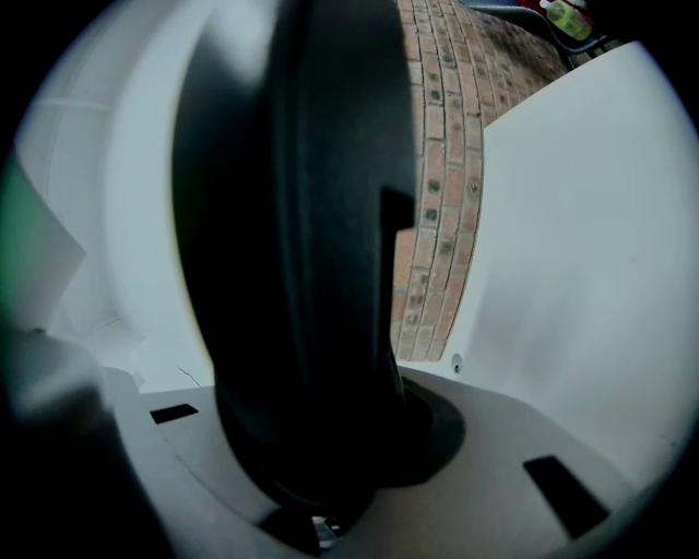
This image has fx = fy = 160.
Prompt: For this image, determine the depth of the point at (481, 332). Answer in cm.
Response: 41.9 centimeters

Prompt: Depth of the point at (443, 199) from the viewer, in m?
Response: 0.452 meters

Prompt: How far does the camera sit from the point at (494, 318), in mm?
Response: 375 millimeters

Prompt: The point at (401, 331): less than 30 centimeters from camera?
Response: nope

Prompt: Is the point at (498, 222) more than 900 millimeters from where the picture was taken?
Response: nope

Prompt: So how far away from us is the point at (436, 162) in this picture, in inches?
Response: 16.5 inches

